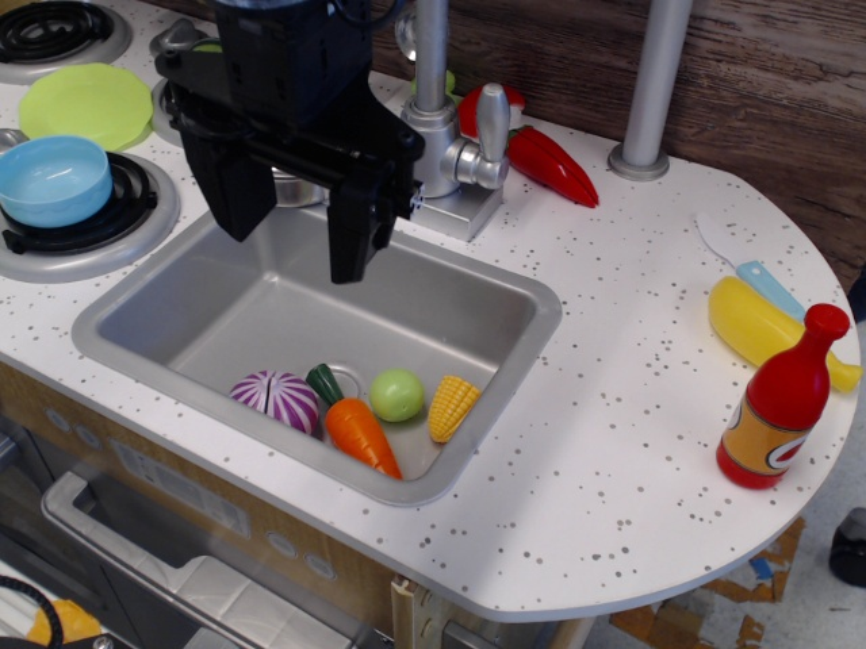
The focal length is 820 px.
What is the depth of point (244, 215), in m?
0.32
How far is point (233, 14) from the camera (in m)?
0.23
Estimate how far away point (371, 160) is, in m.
0.27
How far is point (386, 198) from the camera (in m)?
0.27
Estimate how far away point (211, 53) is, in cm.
28.6
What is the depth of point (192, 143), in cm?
28.8
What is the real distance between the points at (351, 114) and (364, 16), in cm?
3.3
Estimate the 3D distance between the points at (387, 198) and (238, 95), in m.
0.06
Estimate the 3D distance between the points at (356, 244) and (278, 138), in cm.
4.6
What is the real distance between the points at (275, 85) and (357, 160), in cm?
3.5
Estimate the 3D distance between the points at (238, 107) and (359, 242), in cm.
5.9
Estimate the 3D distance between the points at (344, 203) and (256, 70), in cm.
4.9
